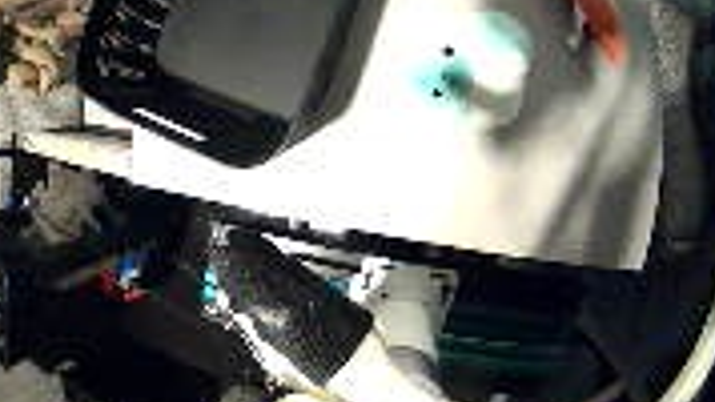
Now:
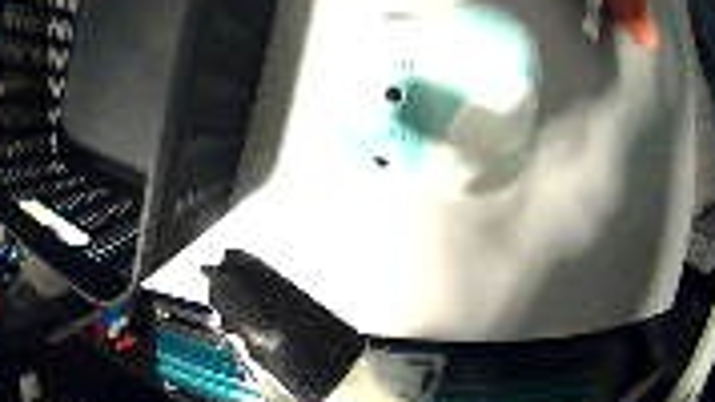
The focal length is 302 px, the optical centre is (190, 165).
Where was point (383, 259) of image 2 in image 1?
[422, 182]
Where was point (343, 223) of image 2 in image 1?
[395, 152]
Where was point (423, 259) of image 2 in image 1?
[450, 184]
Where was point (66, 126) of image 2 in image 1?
[159, 58]
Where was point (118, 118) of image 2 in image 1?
[213, 58]
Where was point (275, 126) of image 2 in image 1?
[352, 77]
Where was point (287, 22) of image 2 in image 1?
[368, 4]
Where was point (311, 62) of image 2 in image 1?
[383, 35]
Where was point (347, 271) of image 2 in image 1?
[395, 190]
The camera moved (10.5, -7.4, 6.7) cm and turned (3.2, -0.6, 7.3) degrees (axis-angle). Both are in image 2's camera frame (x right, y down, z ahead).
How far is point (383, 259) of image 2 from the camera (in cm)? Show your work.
Same point in image 1: (422, 182)
Lens distortion: too large to triangulate
Depth ≈ 21.3 cm
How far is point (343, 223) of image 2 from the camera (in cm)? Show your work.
Same point in image 1: (395, 152)
Lens distortion: too large to triangulate
Depth ≈ 23.0 cm
